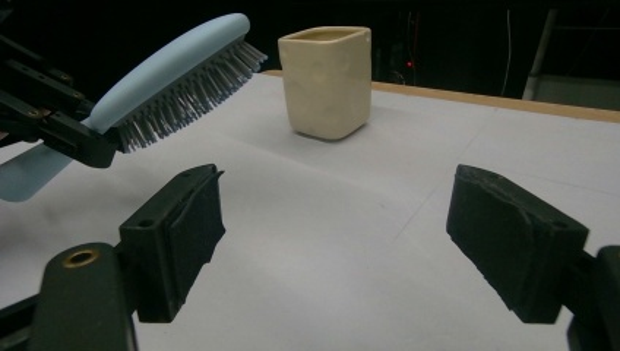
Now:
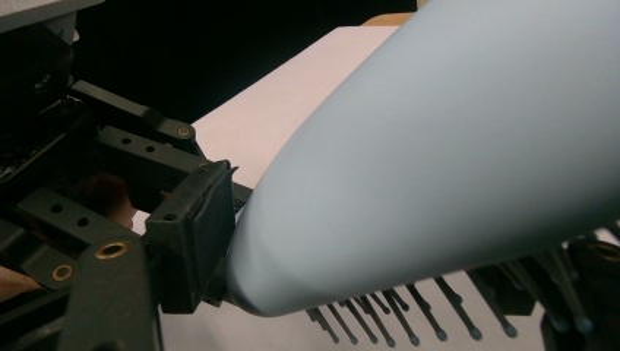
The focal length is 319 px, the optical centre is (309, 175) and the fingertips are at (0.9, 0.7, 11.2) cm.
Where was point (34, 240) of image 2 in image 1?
out of view
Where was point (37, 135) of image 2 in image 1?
out of view
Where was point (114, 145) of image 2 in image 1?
[18, 69]
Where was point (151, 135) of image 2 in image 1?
[43, 72]
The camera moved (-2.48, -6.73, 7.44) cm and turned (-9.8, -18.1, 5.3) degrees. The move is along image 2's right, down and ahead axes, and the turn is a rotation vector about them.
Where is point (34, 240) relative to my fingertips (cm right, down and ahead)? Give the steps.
Match in image 1: out of view, so can't triangulate
Depth ≈ 9.6 cm
Right of the camera = (x − centre x) × depth ÷ focal length = (34 − 309) × 9.6 ÷ 319 = -8.3 cm
Down from the camera = (y − centre y) × depth ÷ focal length = (240 − 175) × 9.6 ÷ 319 = 2.0 cm
Offset = (right, down, depth) − fingertips = (-8.3, 2.0, 9.6) − (0.9, 0.7, 11.2) = (-9.2, 1.3, -1.6) cm
Between the fingers? no
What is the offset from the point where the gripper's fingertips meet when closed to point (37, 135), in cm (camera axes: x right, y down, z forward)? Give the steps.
Match in image 1: out of view, so can't triangulate
Depth ≈ 11.2 cm
Right of the camera ≈ -9.7 cm
Down from the camera ≈ -1.4 cm
Offset = (right, down, depth) − fingertips = (-9.7, -1.4, 11.2) − (0.9, 0.7, 11.2) = (-10.6, -2.1, 0.0) cm
Between the fingers? no
